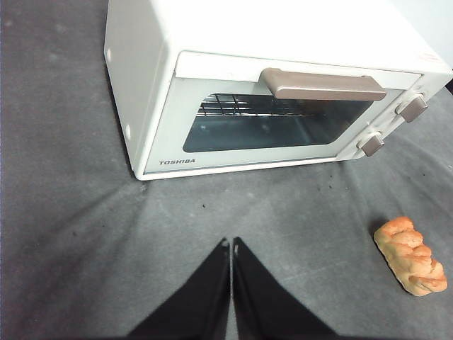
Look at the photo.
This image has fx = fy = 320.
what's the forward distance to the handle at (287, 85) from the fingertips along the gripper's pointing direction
16.2cm
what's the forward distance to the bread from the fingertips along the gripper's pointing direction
22.8cm
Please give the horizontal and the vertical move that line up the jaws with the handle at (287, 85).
4.3cm to the right, then 4.4cm up
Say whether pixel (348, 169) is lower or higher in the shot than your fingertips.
higher
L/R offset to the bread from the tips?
23.6cm to the right
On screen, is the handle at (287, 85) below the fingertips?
no
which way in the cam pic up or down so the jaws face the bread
down
